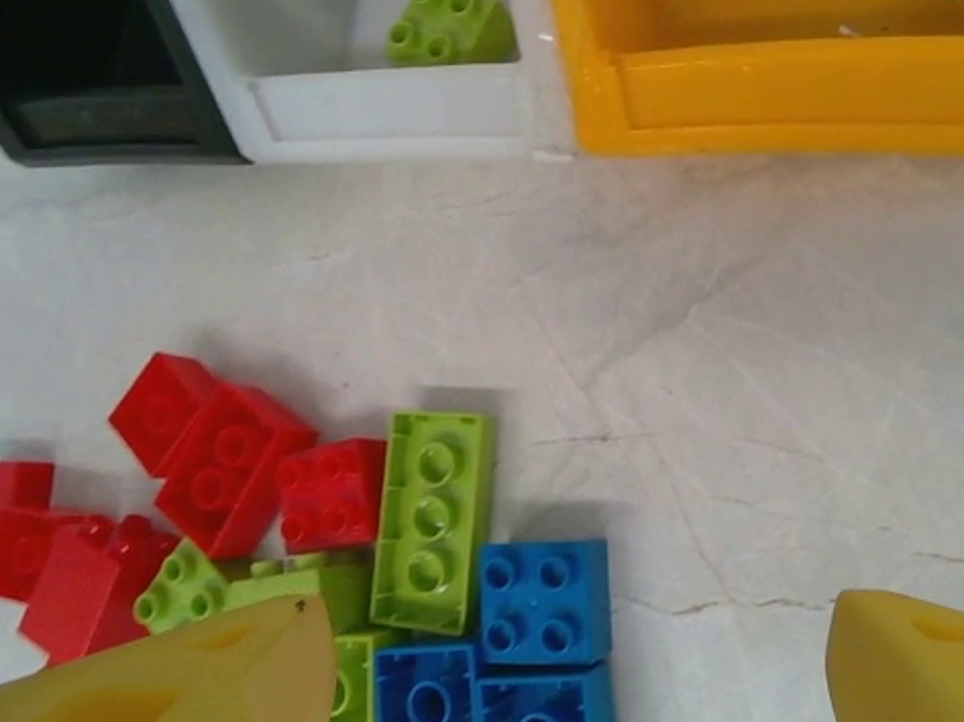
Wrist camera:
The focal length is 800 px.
[request] With the camera looking straight north, which compass direction, west or east, leads from the lime brick at (337, 576) toward the blue brick at (545, 596)?
[reply] East.
[request] To shove the lime brick at (337, 576) toward the middle of the image, which side of it do you press on, left or right?
[reply] Left.
